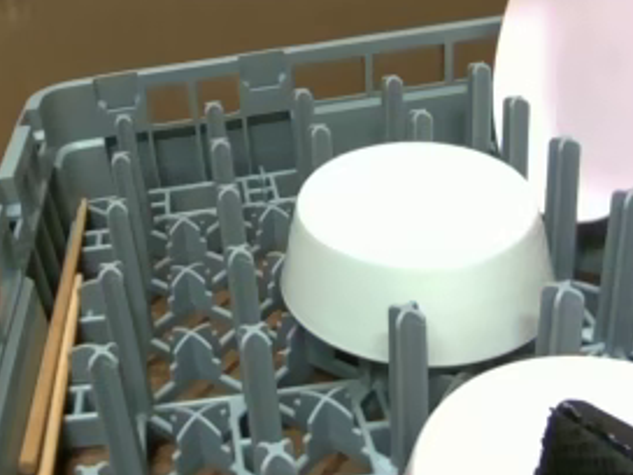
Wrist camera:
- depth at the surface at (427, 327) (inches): 12
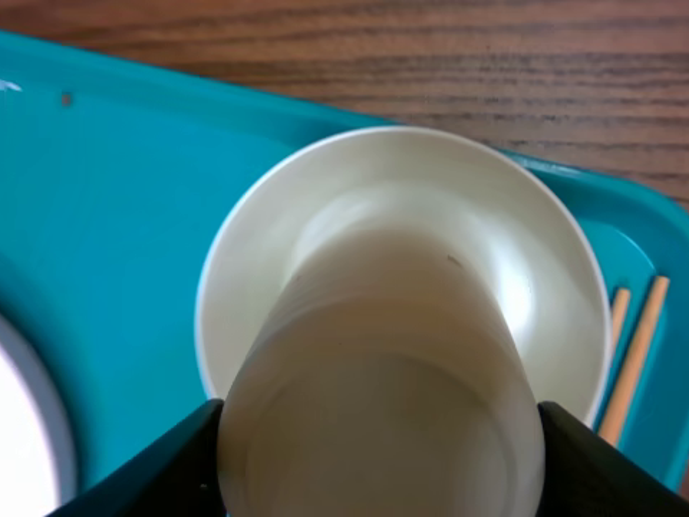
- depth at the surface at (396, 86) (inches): 7
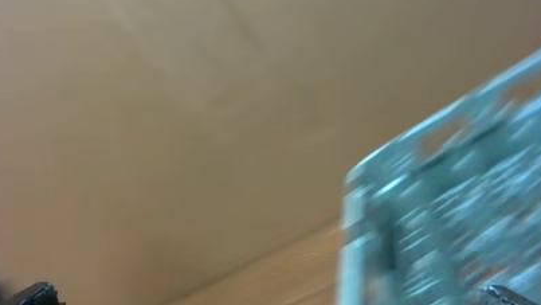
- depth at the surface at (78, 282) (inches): 35
